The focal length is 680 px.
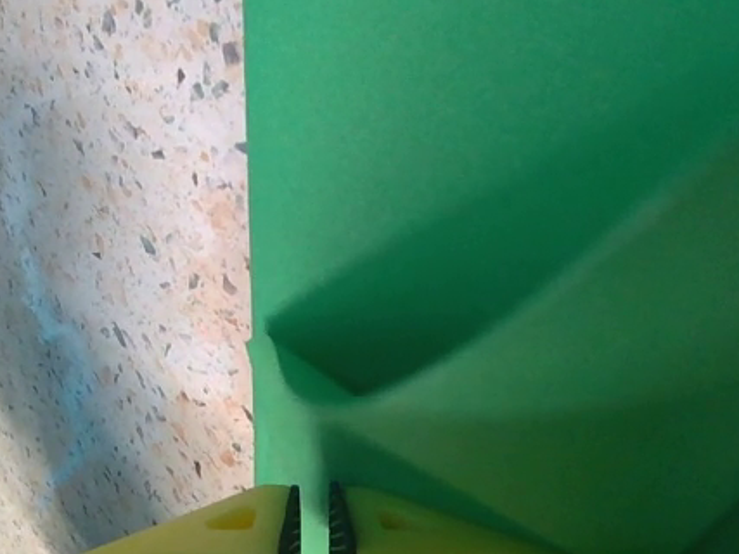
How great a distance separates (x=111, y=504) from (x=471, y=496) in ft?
0.382

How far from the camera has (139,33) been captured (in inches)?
3.67

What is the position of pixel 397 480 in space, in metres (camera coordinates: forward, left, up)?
(0.082, -0.003, -0.024)

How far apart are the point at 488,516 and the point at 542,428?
15 millimetres

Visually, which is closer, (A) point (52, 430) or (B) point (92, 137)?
(B) point (92, 137)

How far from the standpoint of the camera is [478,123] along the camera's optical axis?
61 millimetres

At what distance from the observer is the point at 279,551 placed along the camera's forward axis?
73mm

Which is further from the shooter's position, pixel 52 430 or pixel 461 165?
pixel 52 430

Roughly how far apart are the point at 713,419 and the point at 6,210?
0.482 feet

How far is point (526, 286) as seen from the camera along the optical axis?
64 mm

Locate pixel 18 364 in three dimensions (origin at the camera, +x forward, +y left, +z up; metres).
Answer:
(0.177, 0.096, -0.024)

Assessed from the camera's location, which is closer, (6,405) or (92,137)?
(92,137)

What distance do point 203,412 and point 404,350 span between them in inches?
2.02

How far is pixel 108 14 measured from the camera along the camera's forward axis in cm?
9.7

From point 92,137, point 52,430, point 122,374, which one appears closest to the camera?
point 92,137

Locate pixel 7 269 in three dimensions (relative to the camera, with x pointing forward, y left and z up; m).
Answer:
(0.160, 0.089, 0.002)

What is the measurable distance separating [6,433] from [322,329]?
0.169m

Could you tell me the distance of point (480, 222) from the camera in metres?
0.065

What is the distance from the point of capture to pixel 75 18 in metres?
0.104

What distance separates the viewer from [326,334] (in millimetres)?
85

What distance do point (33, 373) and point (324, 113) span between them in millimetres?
135

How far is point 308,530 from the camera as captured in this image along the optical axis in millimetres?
99

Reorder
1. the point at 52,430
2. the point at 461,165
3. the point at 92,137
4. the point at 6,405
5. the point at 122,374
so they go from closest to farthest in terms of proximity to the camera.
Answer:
the point at 461,165
the point at 92,137
the point at 122,374
the point at 52,430
the point at 6,405
